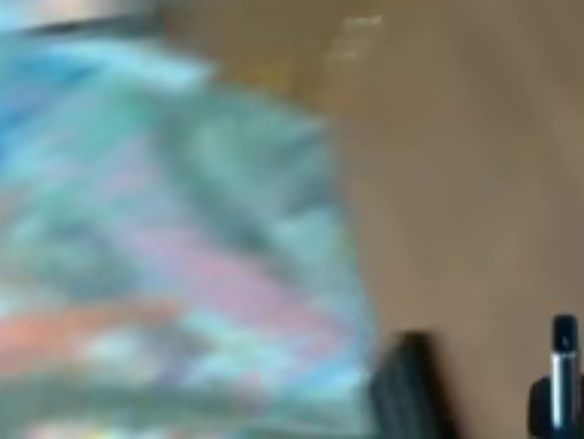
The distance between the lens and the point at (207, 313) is 44.2 inches.
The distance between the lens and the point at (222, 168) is 39.5 inches.
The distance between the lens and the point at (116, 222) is 40.6 inches.
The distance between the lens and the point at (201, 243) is 41.6 inches.
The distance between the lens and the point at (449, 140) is 26.9 inches.
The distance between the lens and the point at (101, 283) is 42.4 inches.
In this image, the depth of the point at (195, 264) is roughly 42.4 inches.
